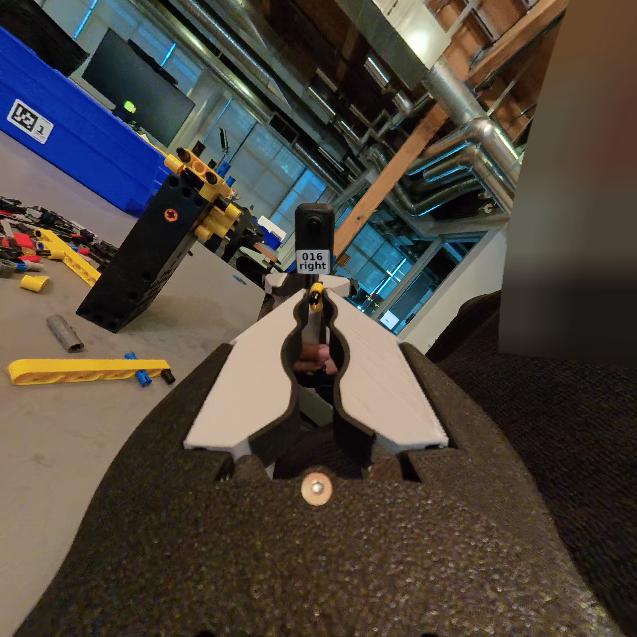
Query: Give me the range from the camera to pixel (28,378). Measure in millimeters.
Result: Around 111 millimeters
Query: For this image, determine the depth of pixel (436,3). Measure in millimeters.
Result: Around 2368 millimeters
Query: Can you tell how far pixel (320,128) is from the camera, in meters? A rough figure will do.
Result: Around 4.66 meters
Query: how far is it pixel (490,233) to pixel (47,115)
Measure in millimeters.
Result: Around 3463 millimeters
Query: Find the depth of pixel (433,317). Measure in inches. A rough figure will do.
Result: Around 118 inches
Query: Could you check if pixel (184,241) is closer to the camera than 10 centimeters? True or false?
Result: False
